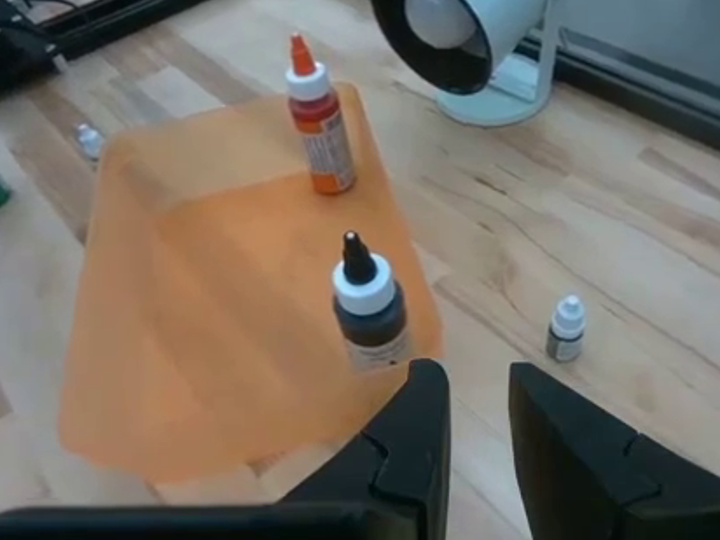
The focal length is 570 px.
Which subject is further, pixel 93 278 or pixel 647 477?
pixel 93 278

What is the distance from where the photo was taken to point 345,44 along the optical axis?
2.019ft

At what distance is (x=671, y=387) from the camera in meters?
0.302

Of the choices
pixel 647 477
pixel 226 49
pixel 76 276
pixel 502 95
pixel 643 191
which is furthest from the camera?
pixel 226 49

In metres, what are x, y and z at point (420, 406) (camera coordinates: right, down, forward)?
(0.009, 0.020, 0.083)

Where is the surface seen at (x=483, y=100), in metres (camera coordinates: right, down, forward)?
(0.109, -0.149, 0.493)

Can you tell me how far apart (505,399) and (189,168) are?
11.84 inches

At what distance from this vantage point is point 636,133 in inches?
17.54

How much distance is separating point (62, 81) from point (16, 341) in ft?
1.176

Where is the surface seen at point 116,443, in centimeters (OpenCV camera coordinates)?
(-12.5, 9.0, 30.5)

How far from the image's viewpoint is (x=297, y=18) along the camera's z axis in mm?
672

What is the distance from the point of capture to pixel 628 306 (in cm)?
34.2

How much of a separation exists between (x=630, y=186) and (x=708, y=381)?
16.8cm

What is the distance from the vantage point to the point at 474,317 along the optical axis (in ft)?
1.174

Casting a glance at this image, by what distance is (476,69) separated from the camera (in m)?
0.419

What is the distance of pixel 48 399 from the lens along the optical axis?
37.5cm

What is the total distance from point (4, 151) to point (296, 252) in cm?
34.0

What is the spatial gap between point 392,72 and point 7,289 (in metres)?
0.375

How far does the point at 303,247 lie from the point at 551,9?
10.02 inches

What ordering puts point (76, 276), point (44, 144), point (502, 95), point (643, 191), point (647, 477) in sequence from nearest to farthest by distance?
point (647, 477) → point (643, 191) → point (76, 276) → point (502, 95) → point (44, 144)

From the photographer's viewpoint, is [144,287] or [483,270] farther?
[144,287]

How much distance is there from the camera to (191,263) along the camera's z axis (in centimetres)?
43.4

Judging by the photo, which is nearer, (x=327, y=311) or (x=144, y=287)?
(x=327, y=311)
